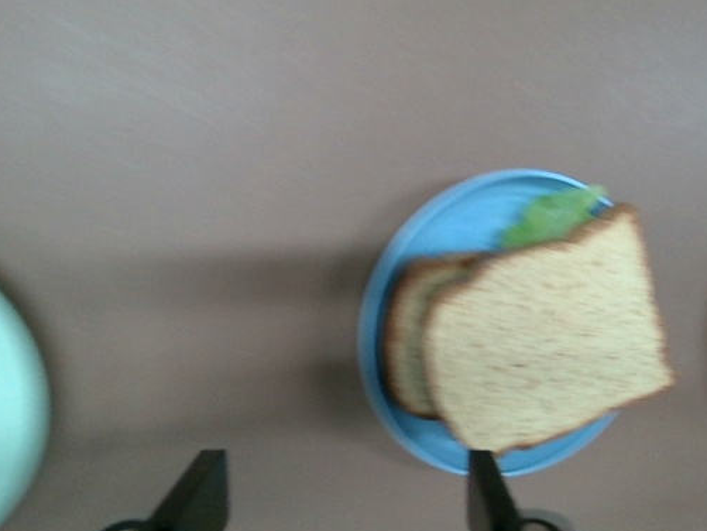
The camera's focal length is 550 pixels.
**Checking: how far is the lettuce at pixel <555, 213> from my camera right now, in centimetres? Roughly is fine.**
The camera is 32 centimetres from the lettuce at pixel <555, 213>.

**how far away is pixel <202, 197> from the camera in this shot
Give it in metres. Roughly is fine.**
It's 0.31 metres away.

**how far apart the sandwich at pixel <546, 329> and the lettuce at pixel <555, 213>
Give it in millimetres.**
Around 81 millimetres, point to point.

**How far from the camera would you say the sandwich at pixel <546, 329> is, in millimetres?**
Estimated at 275 millimetres.

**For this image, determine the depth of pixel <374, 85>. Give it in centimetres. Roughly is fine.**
It's roughly 31 centimetres from the lens.

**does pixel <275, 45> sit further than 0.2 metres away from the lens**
Yes

